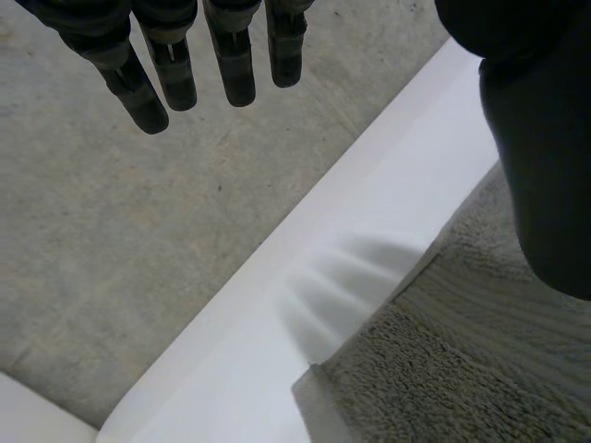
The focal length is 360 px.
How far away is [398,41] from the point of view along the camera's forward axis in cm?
56.4

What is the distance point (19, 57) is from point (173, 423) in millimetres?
452

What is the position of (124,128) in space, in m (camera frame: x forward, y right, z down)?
(0.470, -0.224, -0.125)

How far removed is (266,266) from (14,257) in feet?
1.04

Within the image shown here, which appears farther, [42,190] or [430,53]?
[430,53]

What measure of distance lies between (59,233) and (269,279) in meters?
0.28

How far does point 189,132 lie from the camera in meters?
0.49

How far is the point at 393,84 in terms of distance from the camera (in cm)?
56.8

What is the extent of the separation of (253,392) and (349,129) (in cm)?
41.1

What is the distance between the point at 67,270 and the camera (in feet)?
1.53

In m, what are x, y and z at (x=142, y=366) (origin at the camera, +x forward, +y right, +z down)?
(0.502, -0.214, 0.199)

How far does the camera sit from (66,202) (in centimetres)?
45.9

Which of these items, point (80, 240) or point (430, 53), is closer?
point (80, 240)

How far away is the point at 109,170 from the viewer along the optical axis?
0.47 metres

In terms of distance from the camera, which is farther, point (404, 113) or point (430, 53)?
point (430, 53)

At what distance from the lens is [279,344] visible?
0.29m

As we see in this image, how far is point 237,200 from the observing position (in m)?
0.52

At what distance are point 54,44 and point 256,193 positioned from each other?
0.31 metres

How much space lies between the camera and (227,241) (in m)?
0.52

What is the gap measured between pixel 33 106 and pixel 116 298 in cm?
26.1

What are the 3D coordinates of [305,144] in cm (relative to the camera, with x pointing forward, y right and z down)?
(53.9, 1.3, -11.9)
